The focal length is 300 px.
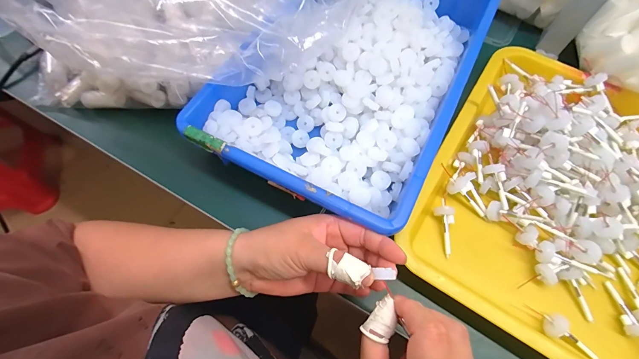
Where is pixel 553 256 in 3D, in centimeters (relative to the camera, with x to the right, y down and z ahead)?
(22.0, 7.2, 28.5)

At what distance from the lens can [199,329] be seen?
0.278 metres

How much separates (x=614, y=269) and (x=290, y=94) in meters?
0.388

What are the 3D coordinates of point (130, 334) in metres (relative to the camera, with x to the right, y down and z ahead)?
(-0.143, 0.117, 0.230)

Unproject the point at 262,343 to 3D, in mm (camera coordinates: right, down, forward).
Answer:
(-68, 196, 364)

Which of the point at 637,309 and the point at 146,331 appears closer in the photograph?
the point at 146,331

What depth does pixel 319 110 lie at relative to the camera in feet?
1.190

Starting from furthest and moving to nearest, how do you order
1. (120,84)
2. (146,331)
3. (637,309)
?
(120,84) → (637,309) → (146,331)

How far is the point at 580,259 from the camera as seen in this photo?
11.15 inches

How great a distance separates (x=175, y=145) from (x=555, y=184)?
412mm

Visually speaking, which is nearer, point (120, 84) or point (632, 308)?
point (632, 308)

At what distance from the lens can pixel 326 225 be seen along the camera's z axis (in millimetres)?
273

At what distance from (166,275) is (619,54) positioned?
0.531m

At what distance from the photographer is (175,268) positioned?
10.92 inches

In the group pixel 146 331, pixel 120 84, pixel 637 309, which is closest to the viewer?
pixel 146 331

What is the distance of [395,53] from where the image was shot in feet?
1.201

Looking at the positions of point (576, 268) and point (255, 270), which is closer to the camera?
point (255, 270)

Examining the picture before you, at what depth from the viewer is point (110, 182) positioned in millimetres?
1165

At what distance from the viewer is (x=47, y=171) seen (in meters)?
1.119

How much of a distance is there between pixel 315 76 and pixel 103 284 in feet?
1.004

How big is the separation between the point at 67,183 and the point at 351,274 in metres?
1.323

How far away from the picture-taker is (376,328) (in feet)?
0.715

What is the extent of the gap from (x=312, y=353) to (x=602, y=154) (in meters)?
0.529
